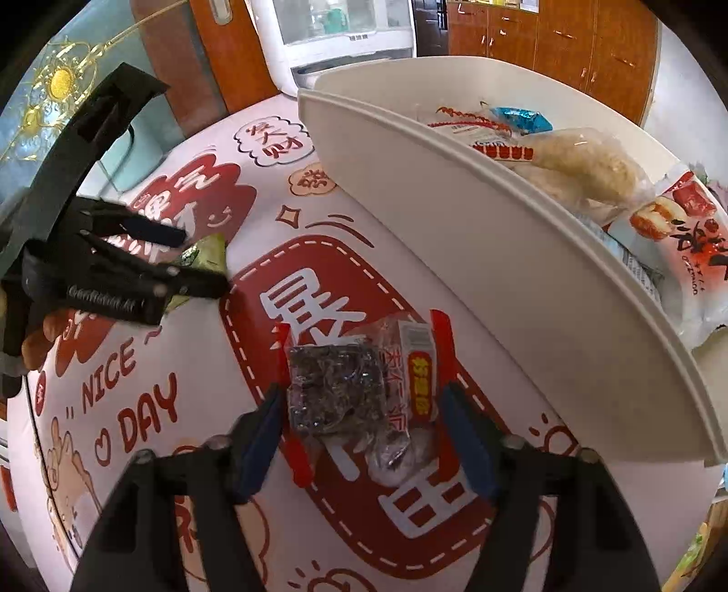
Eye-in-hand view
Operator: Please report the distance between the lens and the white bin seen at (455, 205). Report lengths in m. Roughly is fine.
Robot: 0.10 metres
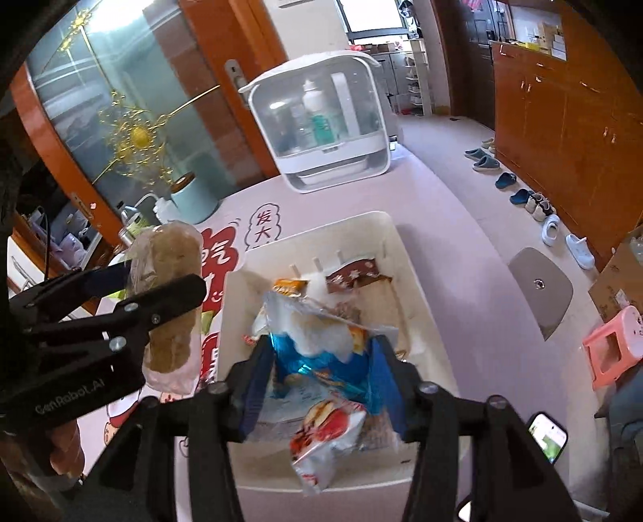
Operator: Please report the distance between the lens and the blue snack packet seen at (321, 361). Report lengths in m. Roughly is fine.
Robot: 0.11 metres
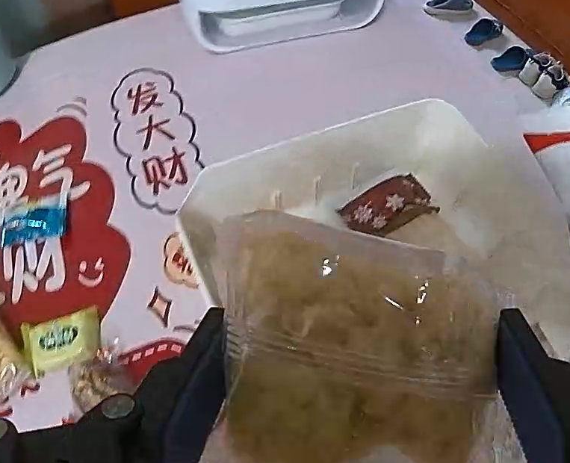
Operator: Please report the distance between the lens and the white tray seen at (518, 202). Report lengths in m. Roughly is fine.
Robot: 0.32 metres
